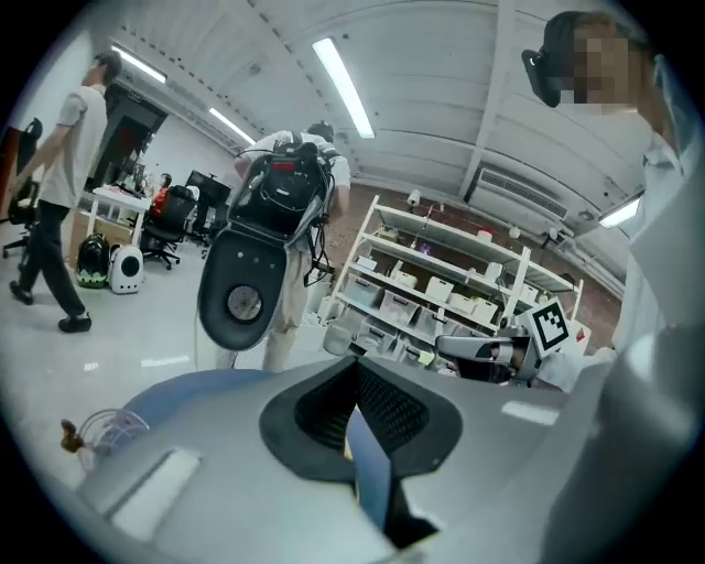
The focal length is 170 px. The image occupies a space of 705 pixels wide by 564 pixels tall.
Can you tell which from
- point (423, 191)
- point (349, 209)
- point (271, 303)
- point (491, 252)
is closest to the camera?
point (271, 303)

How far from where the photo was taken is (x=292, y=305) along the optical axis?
779 mm

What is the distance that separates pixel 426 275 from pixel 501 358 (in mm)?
2240

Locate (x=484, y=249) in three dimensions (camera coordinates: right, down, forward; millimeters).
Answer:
(1541, -346, 1690)

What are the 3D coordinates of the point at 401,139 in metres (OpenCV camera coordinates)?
(0.632, -1.902, 1.843)

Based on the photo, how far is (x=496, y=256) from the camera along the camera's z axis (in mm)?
1674

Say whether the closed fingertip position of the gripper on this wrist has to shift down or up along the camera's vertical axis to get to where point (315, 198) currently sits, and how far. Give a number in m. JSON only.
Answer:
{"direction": "up", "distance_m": 0.356}

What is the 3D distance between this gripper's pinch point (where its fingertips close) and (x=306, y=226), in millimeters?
558

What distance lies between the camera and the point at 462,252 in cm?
214.9

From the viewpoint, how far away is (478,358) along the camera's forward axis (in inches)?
6.81

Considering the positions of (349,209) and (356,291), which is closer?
(356,291)

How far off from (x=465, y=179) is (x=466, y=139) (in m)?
0.52

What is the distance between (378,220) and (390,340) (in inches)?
73.72

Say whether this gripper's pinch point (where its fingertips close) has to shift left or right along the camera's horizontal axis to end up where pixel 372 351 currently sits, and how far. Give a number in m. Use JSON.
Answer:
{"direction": "right", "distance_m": 0.195}

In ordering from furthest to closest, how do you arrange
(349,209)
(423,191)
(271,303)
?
(349,209) > (423,191) > (271,303)

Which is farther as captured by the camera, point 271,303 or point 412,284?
point 412,284

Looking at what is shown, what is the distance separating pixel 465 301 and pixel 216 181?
5.72 m

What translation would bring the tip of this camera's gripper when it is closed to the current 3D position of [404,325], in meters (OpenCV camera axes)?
(0.548, 0.475, 1.676)

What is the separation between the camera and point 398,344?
5.684 ft

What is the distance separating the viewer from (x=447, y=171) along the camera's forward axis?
6.628 ft

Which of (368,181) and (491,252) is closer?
(491,252)

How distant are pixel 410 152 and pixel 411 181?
66.8cm

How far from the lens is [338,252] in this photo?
2884 mm

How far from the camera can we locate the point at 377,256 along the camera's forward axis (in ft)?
8.36

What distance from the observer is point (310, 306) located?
2.39 meters

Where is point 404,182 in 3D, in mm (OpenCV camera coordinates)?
(857, -1663, 2587)

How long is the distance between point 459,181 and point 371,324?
8.036ft
